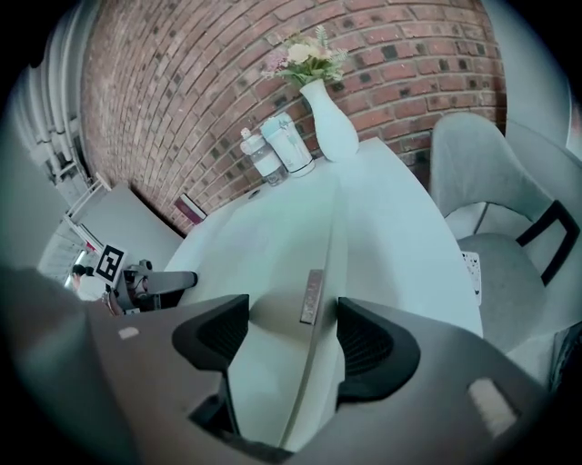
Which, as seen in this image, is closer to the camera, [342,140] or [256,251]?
[256,251]

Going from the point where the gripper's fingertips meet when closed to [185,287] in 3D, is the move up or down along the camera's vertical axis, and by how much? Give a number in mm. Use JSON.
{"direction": "down", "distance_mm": 29}

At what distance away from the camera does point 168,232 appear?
0.992 meters

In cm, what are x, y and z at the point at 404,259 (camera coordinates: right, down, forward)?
(11.5, 3.0, 11.7)

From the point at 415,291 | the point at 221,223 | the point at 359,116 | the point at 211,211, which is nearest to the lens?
the point at 415,291

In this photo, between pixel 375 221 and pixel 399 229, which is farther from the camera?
pixel 375 221

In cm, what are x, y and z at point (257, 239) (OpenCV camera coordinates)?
(-3.3, 0.9, 12.5)

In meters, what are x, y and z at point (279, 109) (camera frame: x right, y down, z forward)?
(-0.042, -0.382, 0.351)

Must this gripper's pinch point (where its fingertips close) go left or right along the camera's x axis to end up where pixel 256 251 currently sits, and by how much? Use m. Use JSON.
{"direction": "left", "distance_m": 0.025}

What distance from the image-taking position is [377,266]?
131 millimetres

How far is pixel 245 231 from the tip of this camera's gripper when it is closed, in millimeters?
74

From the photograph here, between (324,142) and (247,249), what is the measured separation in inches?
12.98

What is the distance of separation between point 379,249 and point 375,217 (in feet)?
0.169

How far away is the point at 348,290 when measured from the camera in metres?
0.133

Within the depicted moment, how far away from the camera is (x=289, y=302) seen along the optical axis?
0.085 metres

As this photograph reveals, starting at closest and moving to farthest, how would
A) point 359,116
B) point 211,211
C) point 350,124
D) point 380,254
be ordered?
point 380,254 → point 350,124 → point 359,116 → point 211,211

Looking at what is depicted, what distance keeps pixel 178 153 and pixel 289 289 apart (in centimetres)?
82.9

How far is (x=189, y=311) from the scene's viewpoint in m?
0.053

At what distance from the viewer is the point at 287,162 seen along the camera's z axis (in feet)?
1.186

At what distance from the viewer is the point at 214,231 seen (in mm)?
549

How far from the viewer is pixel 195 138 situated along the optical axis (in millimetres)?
454

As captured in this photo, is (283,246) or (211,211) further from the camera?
(211,211)

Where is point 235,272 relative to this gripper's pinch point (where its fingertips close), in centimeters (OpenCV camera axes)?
(-4.6, -1.4, 1.2)

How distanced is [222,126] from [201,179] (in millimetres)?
330

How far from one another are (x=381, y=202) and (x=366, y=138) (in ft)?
1.071

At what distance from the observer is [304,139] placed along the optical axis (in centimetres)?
41.4

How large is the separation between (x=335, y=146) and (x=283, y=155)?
5.50 inches
